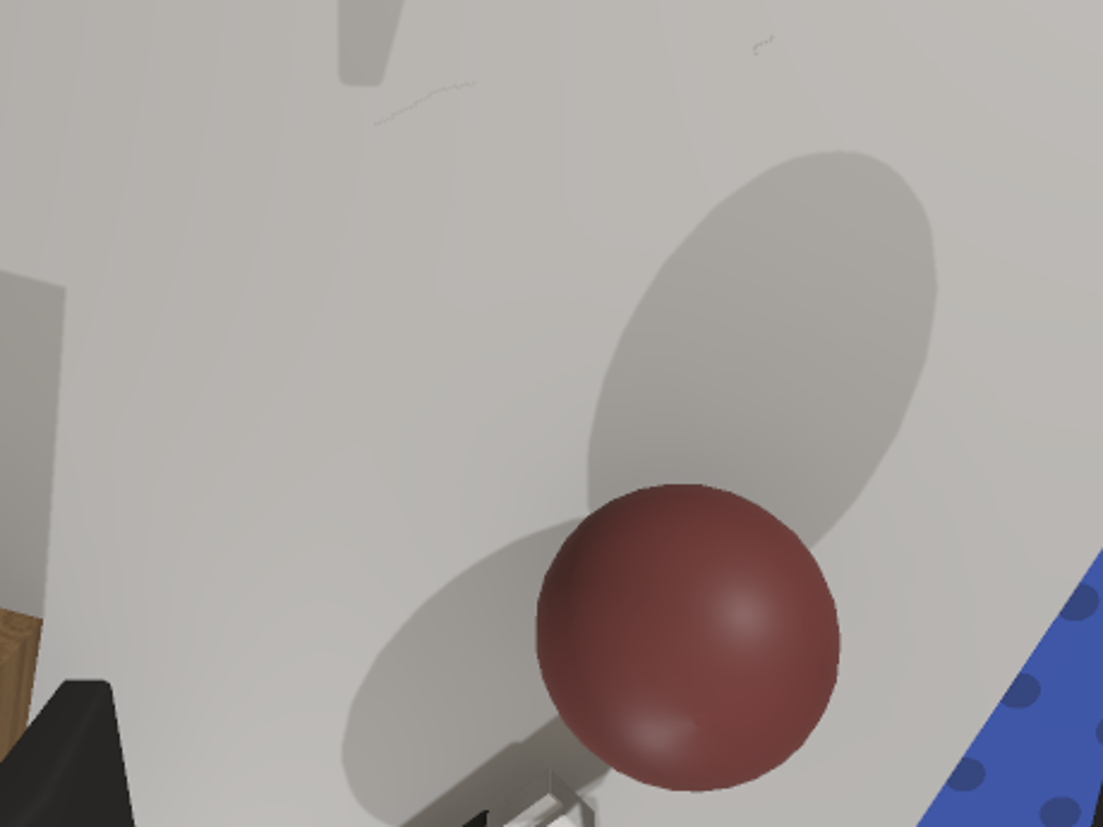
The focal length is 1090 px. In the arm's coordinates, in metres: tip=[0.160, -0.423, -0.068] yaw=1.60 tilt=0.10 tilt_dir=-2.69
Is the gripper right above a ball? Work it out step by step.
Ball: pixel (686, 638)
Going straight down, the gripper lands at: (598, 670)
Offset right in the picture ≈ 0.011 m
Offset up in the picture ≈ 0.006 m
Picture right, in the arm's axes = (cos(yaw), sin(yaw)) = (cos(1.60), sin(1.60)) = (-0.029, 1.000)
Picture up, in the arm's axes = (-sin(yaw), cos(yaw)) = (-1.000, -0.029)
Move = offset right · picture right + offset up · picture up = 0.011 · (-0.029, 1.000) + 0.006 · (-1.000, -0.029) = (-0.006, 0.011) m
Goal = tip + move = (0.160, -0.423) + (-0.006, 0.011) = (0.154, -0.412) m
Length of the move = √((-0.006)² + 0.011²) = 0.013 m
Lined up (within 0.02 m)? 0.013 < 0.02, so yes
